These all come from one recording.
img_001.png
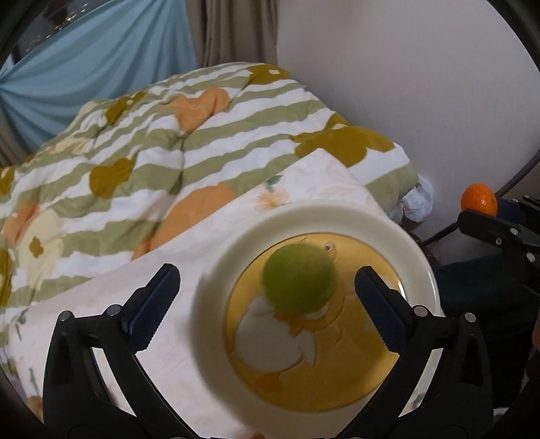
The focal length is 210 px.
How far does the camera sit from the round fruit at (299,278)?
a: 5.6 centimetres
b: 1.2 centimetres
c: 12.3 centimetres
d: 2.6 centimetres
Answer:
c
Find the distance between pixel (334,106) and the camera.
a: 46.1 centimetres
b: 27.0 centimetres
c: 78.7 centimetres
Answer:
c
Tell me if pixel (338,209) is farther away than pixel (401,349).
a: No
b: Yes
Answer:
b
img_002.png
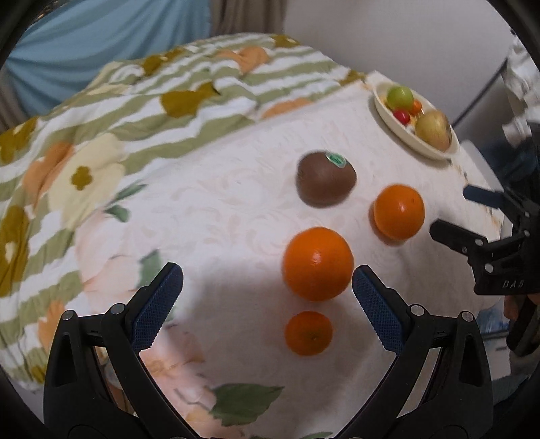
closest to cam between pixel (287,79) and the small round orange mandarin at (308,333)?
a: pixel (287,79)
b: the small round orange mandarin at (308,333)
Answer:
b
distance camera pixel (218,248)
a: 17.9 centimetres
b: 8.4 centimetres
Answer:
a
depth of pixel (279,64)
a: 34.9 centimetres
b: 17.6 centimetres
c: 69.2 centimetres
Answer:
c
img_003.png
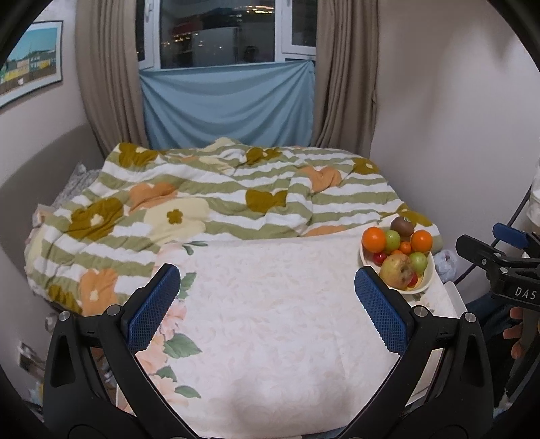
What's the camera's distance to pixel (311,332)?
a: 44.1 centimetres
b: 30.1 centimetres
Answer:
b
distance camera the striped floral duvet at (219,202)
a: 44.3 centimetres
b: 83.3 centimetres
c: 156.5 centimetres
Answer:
b
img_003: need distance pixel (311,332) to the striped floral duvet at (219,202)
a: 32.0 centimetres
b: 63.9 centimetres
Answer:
b
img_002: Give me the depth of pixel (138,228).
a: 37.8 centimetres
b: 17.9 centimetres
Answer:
b
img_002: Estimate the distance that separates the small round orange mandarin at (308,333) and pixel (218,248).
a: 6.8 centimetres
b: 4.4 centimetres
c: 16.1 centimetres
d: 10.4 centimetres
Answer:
d
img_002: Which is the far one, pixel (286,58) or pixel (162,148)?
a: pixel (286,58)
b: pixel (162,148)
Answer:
a
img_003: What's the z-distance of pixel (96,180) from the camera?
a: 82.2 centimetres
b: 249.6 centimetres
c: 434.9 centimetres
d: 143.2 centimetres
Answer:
a
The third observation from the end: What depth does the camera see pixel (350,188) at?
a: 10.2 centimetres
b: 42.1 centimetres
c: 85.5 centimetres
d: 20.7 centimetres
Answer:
d
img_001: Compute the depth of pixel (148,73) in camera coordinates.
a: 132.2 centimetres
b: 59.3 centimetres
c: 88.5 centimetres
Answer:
c
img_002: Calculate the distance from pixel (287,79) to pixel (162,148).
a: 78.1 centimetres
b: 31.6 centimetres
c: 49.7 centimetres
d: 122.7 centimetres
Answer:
c
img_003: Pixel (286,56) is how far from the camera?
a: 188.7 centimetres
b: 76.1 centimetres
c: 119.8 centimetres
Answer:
c
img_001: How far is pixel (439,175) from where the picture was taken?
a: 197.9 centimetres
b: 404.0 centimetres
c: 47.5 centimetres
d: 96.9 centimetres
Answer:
c
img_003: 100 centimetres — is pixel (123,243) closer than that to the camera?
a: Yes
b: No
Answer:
a
